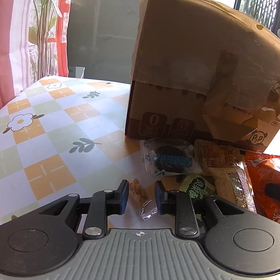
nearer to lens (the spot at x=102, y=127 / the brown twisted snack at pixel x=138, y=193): brown twisted snack at pixel x=138, y=193
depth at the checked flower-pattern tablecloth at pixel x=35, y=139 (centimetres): 21.5
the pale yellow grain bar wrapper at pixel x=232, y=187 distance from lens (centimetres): 16.3
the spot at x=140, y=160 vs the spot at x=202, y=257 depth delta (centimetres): 18.1
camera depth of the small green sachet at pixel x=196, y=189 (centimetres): 17.8
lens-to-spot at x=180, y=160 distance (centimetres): 20.9
